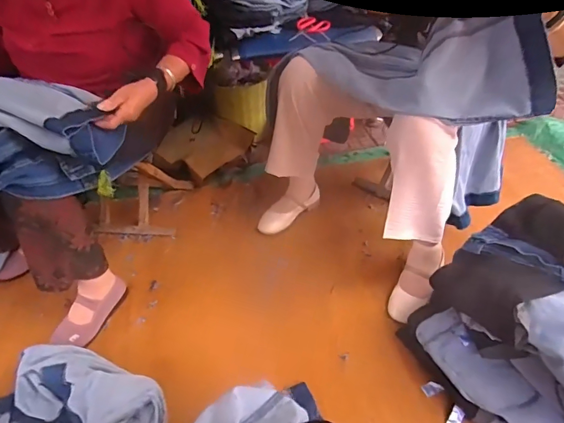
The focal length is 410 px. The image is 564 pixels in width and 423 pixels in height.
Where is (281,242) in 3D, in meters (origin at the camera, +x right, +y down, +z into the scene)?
(-0.001, 0.091, 1.207)

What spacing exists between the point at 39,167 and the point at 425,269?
2.888 ft

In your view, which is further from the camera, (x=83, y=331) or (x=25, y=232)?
(x=83, y=331)

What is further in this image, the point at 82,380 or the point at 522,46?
the point at 82,380

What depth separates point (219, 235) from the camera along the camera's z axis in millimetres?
1257

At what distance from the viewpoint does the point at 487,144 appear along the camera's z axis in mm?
980

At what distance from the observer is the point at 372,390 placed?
92.0 centimetres

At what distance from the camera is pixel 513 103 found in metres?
0.782

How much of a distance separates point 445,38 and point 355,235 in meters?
0.602

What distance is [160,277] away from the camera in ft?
3.783

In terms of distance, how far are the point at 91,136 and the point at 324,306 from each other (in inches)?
26.58

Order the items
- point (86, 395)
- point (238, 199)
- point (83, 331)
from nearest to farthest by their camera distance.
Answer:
point (86, 395)
point (83, 331)
point (238, 199)

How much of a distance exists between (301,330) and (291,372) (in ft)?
0.335

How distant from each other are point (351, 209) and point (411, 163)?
0.471 meters

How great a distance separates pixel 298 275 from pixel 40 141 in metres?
0.689

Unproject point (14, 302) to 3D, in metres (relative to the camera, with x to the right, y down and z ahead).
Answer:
(-0.707, 0.242, 1.098)

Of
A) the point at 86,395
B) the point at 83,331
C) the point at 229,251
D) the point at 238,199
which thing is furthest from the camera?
the point at 238,199

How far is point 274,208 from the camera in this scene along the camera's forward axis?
1.268 m

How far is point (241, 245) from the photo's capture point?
122.3cm

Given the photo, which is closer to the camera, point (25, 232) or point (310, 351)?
point (25, 232)

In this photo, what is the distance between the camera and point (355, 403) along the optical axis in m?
0.920

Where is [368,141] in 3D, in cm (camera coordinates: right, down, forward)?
(33.5, -27.2, 160.4)

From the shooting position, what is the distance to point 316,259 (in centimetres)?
117.1
